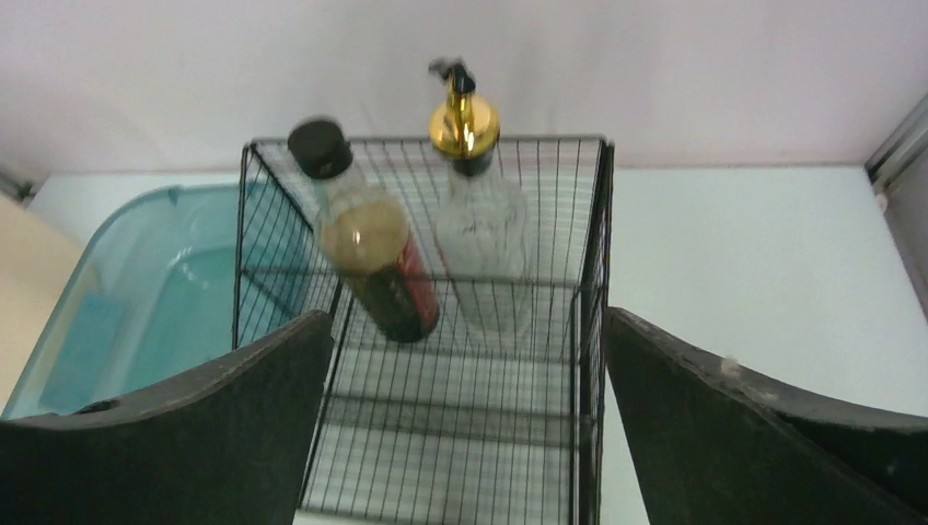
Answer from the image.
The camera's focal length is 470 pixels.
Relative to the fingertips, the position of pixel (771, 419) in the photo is lower.
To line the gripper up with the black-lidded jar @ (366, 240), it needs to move 2.7 inches left.
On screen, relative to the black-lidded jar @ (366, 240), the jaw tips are lower.
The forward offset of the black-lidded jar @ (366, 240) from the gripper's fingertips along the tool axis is 5.1 inches.
